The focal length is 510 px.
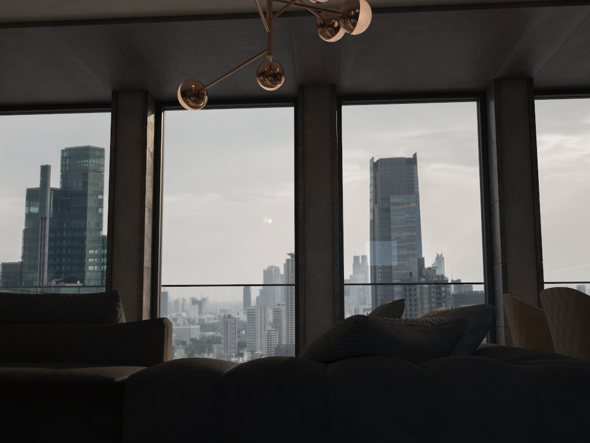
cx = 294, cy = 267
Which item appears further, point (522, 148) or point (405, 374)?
point (522, 148)

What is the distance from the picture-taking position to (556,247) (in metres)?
5.07

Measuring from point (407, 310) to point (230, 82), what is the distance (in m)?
2.86

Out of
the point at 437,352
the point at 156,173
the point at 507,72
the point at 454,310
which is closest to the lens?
the point at 437,352

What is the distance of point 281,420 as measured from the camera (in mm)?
1005

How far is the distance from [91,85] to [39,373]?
15.5ft

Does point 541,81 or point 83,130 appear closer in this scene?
point 541,81

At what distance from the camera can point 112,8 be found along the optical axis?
12.8 ft

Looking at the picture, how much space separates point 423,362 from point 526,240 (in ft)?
13.6

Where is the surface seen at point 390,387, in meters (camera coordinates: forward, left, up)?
(1.02, -0.19, -0.24)

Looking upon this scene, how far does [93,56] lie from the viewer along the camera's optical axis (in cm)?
452

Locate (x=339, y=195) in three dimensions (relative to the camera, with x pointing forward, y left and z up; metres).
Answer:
(5.22, -0.45, 0.75)

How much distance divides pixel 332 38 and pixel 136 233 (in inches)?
113

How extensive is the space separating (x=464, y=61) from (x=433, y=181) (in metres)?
1.16

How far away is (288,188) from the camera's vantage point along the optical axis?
5.30 m

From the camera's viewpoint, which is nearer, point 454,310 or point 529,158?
point 454,310

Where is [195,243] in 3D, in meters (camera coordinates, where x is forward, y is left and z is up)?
(5.30, 1.04, 0.26)

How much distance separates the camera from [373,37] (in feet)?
13.9

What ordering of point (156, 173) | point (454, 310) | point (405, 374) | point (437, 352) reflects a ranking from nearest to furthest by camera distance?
point (405, 374) → point (437, 352) → point (454, 310) → point (156, 173)

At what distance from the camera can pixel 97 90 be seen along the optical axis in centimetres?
518

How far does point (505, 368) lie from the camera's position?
3.42 ft

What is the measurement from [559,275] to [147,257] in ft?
13.5

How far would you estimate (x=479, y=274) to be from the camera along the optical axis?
16.7ft
